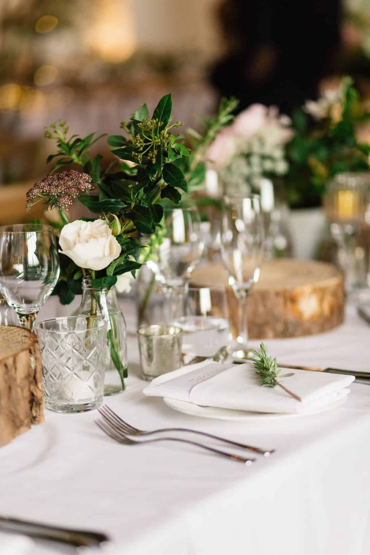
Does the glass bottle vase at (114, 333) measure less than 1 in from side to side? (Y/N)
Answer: N
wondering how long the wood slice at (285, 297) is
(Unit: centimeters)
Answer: 21.7 cm
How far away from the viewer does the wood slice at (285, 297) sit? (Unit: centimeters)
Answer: 144.9 cm
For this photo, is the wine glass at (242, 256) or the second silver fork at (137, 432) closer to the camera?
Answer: The second silver fork
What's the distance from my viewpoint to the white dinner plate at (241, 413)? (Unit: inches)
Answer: 41.0 in
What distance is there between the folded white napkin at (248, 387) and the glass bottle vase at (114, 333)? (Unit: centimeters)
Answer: 18.4 cm
